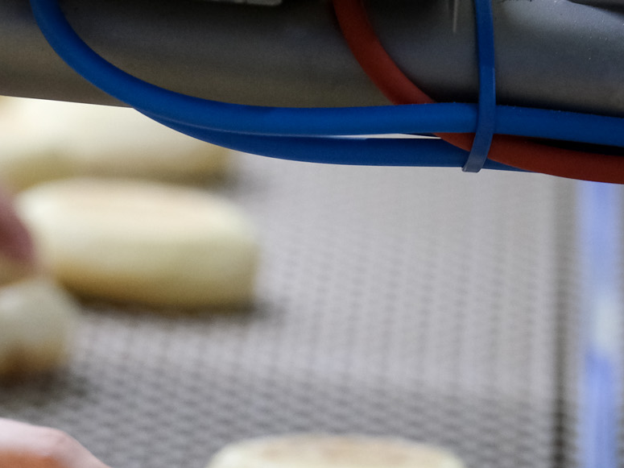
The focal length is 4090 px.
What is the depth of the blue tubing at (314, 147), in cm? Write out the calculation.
Endpoints: (195, 137), (467, 153)
True size ~ 8.1 cm
Apparent size = sqrt((467 - 195)**2 + (153 - 137)**2) = 272 px
Distance from the camera = focal length * true size / apparent size = 4090 * 8.1 / 272 = 121.8 cm
